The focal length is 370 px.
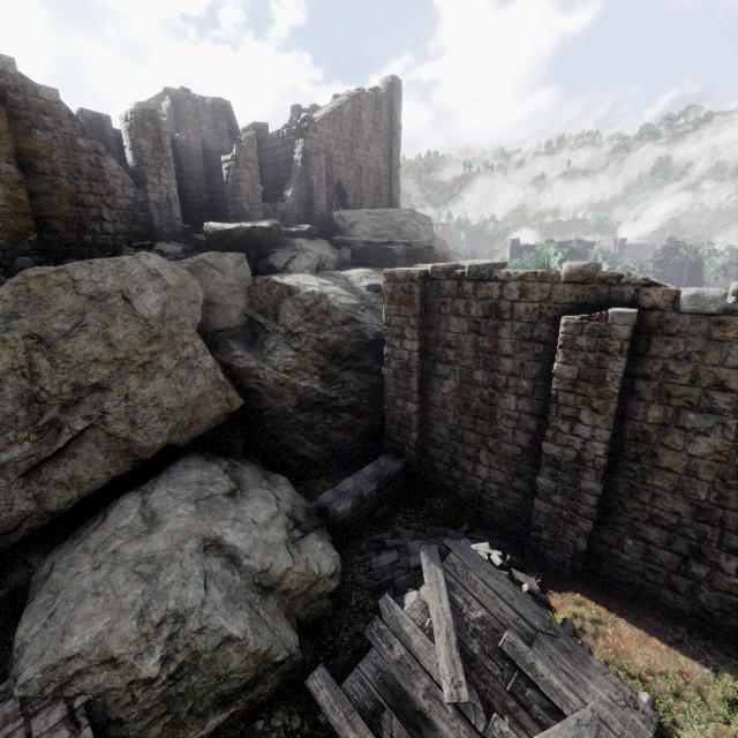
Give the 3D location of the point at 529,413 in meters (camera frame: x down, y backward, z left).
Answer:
(1.14, -9.46, -4.12)

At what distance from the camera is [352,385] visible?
1305 centimetres

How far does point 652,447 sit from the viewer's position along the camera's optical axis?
7.92 m

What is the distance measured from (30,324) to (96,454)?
150 inches

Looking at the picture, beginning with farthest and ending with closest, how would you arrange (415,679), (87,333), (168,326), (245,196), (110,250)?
(245,196) → (110,250) → (168,326) → (87,333) → (415,679)

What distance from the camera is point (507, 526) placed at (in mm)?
10695

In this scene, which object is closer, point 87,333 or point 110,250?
point 87,333

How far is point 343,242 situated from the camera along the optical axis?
21.4 meters

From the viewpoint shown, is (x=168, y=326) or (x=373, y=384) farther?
(x=373, y=384)

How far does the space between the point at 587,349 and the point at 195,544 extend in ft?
30.0

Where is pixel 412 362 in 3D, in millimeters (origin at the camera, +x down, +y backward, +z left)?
(-191, -11109, -1302)

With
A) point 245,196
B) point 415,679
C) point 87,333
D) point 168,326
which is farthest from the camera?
point 245,196

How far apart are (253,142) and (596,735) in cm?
2375

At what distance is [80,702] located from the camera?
548cm

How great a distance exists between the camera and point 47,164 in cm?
1290

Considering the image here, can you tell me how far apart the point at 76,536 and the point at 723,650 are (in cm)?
1464

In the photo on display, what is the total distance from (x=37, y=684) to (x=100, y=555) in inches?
94.1

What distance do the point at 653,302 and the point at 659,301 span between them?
9cm

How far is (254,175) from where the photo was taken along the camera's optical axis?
1922 cm

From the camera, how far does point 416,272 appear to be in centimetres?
1023

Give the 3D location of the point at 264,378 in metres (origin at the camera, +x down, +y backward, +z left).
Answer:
(0.34, -12.66, 3.58)

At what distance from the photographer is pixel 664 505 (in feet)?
26.3

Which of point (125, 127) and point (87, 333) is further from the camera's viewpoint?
point (125, 127)
